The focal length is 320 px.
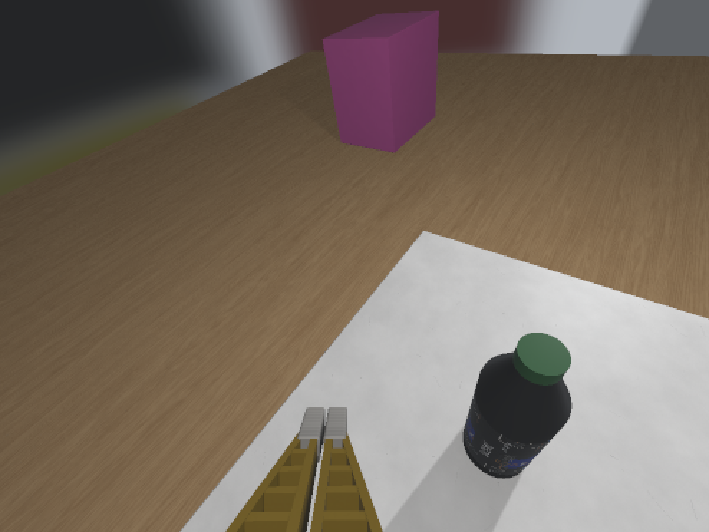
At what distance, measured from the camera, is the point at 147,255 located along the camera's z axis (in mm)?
2104

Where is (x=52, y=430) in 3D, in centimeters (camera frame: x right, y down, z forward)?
(-125.9, 68.7, 134.5)

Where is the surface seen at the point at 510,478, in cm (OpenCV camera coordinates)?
(14.9, 20.2, 30.7)

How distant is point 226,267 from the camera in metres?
1.91

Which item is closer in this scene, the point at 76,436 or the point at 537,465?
the point at 537,465

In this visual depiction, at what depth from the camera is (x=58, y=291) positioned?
198.0 cm

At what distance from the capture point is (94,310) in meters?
1.82

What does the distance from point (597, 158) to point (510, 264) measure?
224.6 cm

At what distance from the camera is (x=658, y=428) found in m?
0.32

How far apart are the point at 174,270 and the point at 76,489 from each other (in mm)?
1120

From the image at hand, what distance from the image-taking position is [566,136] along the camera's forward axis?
237.6 centimetres

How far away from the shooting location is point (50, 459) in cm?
126.1

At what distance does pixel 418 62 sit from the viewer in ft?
7.92

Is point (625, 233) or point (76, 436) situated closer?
point (76, 436)

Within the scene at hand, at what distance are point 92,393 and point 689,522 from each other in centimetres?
189.9

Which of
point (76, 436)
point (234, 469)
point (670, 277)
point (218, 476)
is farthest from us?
point (670, 277)

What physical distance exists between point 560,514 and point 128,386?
169.0cm
